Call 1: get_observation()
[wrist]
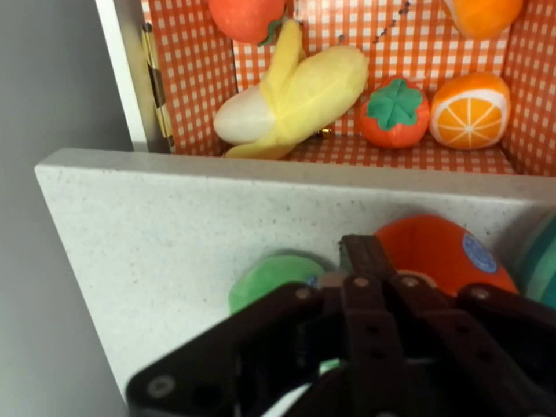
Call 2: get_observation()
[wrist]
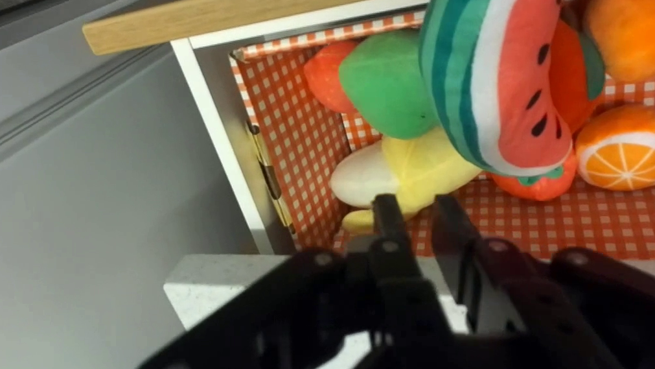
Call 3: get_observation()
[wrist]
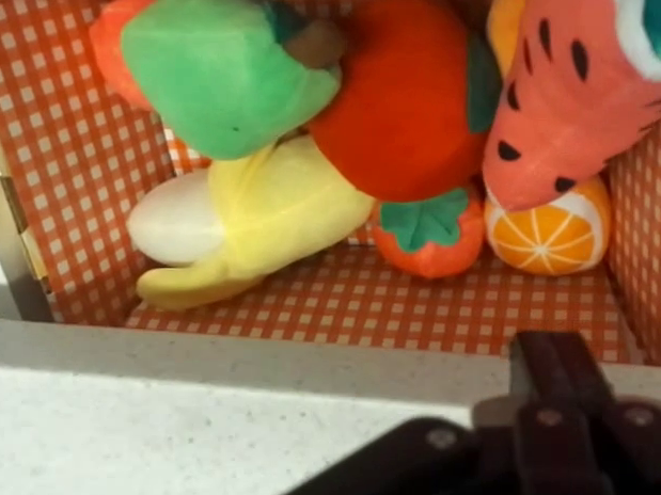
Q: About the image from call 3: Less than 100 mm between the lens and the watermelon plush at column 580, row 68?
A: No.
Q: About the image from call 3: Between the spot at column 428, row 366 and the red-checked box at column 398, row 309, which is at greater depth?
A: The red-checked box at column 398, row 309.
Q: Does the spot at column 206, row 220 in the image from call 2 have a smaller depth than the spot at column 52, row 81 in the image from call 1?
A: No.
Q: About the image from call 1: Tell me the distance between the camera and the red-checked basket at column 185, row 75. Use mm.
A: 308 mm.
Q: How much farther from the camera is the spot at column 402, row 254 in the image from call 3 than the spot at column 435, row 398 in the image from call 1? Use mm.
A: 262 mm.
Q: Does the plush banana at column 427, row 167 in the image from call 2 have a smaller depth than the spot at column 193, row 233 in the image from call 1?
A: No.
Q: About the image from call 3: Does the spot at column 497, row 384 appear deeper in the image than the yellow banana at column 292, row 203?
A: No.
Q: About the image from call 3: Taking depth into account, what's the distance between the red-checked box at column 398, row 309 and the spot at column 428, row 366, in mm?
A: 97 mm.
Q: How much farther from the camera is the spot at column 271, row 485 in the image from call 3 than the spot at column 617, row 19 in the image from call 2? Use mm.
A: 45 mm.
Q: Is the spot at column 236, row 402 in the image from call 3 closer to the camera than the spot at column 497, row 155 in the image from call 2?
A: No.
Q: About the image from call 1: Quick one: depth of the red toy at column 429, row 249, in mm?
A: 177 mm.
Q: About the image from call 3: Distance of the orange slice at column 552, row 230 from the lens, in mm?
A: 322 mm.
